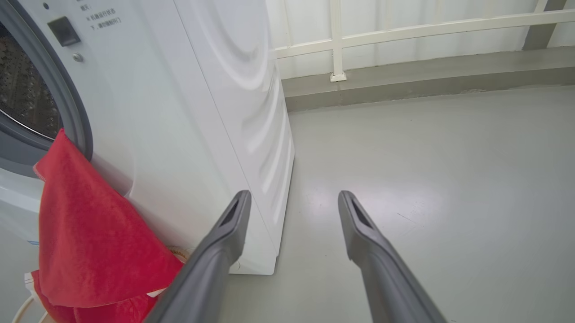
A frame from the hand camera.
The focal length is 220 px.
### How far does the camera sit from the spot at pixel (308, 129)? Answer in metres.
About 0.873 metres.

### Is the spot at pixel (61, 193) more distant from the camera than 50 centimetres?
no

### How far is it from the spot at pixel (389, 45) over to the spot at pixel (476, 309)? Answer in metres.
Close to 1.037 metres.

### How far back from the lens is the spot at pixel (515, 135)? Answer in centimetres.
62.2 centimetres or so.

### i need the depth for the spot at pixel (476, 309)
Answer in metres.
Close to 0.341 metres.

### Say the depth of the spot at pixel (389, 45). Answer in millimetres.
Its depth is about 1008 millimetres.

